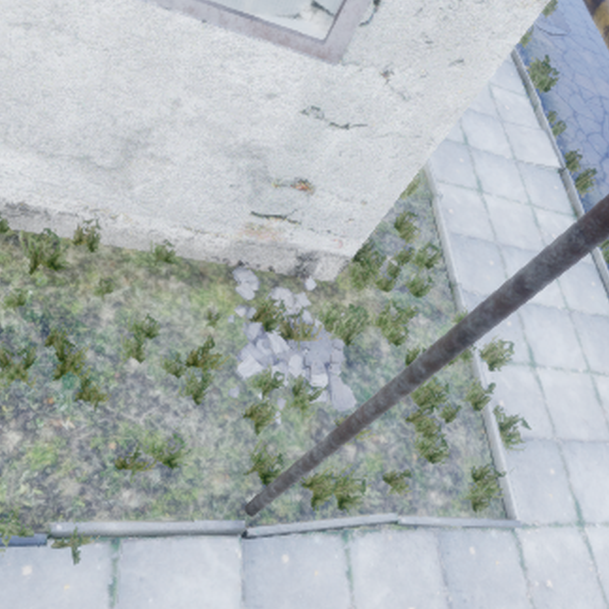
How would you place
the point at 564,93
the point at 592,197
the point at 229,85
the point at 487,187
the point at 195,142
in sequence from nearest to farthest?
1. the point at 229,85
2. the point at 195,142
3. the point at 487,187
4. the point at 592,197
5. the point at 564,93

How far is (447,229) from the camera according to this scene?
27.7ft

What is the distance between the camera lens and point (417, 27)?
433 cm

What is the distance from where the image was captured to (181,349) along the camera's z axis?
5.90 meters

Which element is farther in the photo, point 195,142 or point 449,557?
point 449,557

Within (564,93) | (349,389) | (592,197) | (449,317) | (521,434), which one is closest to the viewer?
(349,389)

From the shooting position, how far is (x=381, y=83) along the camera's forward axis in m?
4.73

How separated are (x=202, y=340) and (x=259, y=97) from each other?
2440 mm

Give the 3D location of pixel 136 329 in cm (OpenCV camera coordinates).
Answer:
(-154, 23, 574)

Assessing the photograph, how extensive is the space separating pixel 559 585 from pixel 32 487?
515 centimetres

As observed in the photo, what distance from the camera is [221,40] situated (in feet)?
14.2

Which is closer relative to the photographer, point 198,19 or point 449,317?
point 198,19

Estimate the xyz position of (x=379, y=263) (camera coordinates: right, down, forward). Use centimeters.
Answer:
(93, -50, 722)

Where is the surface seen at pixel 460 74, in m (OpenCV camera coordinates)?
(1.25, -1.81, 4.70)

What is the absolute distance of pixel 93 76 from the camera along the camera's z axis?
4529 millimetres

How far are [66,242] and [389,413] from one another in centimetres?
370

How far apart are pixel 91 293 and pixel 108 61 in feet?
7.22

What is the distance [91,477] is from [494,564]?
3961mm

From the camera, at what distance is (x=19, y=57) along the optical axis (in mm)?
4367

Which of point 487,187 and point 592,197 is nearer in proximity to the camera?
point 487,187

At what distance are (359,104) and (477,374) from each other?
3.65m

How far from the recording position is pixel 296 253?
655 cm

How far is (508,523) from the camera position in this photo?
6.10 m
